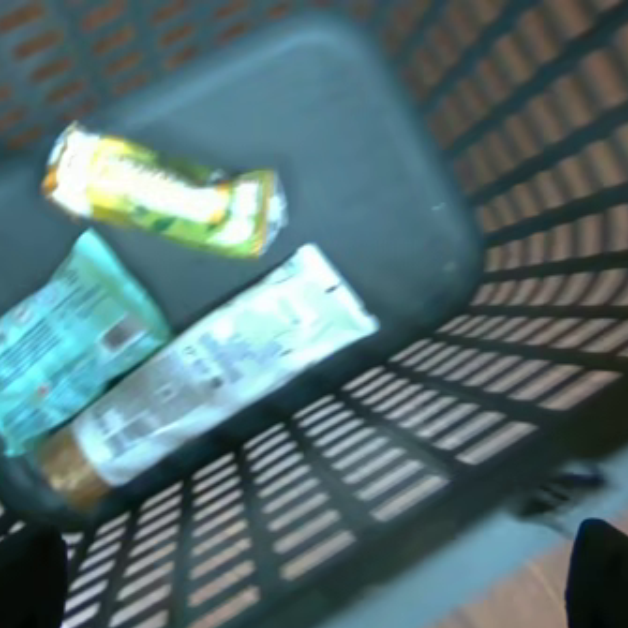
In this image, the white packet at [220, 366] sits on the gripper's left.
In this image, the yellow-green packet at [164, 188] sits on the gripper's left.
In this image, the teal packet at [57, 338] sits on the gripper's left.
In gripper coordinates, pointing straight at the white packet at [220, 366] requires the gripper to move down.
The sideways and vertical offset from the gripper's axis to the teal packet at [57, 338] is 15.2 cm to the left and 9.1 cm down.
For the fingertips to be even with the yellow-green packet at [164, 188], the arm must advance 28.3 cm.
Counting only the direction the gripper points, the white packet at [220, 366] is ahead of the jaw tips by 25.6 cm.
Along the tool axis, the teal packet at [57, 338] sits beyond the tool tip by 26.3 cm.
